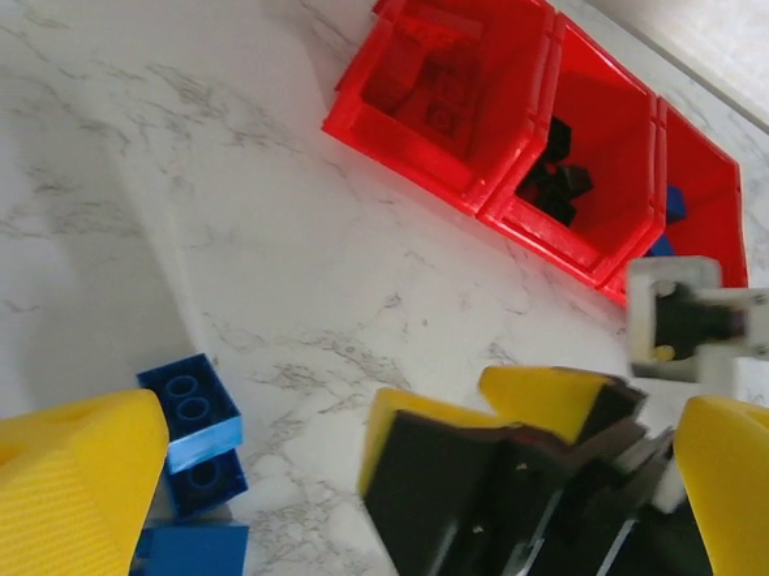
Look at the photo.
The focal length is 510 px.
fingertips to the blue lego seen at (x=203, y=420), forward component along the tool axis only (centimeters)? Answer: about 8.8 cm
For the tool to point directly at the blue lego seen at (x=203, y=420), does it move up or down in the camera picture? Answer: down
How far left or right should I steer the arm to line up with the blue lego seen at (x=203, y=420) (centimeters)? Answer: 9.5 cm to the left
Exercise: find the lateral displacement from the fingertips to the blue brick seen at (x=206, y=485). (in centimeters) Answer: 9.7 cm to the left
